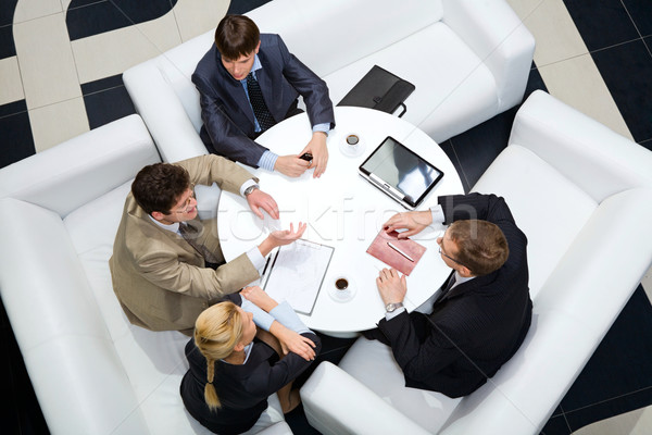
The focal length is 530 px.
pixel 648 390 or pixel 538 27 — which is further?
pixel 538 27

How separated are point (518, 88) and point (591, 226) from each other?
3.35ft

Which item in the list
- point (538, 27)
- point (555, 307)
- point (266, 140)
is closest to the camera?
point (555, 307)

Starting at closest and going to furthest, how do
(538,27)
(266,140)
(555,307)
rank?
(555,307), (266,140), (538,27)

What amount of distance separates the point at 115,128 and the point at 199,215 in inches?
23.2

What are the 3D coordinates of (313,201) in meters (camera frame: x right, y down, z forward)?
(-0.06, -0.07, 2.34)

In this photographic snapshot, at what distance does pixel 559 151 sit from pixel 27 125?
3.27 m

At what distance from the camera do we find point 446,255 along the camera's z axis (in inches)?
79.2

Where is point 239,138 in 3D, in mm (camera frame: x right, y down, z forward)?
(-406, -371, 2484)

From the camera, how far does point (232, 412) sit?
78.5 inches

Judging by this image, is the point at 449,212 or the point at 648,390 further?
the point at 648,390

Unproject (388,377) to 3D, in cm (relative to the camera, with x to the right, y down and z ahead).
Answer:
(27, 68, 225)

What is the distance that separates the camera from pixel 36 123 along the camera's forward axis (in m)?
3.52

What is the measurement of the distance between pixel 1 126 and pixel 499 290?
3.34 meters

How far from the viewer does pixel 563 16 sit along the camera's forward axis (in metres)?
3.62

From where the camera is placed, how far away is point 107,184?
8.69 feet

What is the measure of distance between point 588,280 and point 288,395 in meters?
1.46

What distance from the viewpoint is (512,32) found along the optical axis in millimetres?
2711

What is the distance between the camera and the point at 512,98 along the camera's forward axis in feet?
10.0

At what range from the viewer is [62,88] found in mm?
3602

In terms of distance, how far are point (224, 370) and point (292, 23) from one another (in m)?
1.78

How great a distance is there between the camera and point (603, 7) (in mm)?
3639
